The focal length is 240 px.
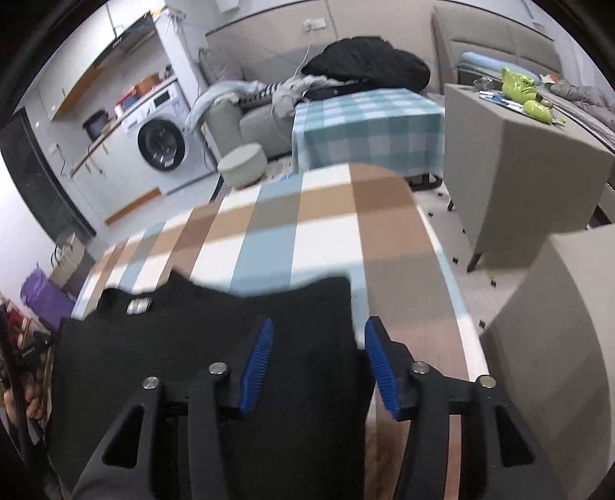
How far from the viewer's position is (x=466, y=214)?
2.010 feet

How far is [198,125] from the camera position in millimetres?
1308

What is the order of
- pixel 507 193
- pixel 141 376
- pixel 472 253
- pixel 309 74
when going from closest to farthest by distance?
pixel 141 376, pixel 507 193, pixel 472 253, pixel 309 74

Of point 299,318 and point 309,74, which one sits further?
point 309,74

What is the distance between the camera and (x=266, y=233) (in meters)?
0.273

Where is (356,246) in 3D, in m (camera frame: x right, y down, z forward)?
(0.037, -0.020, 0.226)

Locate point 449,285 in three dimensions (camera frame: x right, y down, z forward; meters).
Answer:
(0.109, 0.016, 0.175)

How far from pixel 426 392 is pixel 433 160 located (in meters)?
1.044

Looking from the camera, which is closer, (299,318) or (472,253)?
(299,318)

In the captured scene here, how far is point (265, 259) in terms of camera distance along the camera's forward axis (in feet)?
0.807

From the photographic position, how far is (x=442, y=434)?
0.152 feet

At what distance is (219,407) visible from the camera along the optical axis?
0.199 ft

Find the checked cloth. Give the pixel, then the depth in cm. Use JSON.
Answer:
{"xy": [327, 215], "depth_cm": 26.5}

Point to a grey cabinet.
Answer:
(519,162)

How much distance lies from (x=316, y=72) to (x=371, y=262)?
1.593 metres

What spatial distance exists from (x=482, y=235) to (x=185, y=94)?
214.8cm

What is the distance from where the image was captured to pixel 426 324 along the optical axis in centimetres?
16.2

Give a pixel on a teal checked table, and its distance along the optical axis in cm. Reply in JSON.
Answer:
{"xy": [365, 127], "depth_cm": 78.3}

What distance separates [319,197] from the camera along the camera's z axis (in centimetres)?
29.1

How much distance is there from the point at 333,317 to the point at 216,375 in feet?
0.375
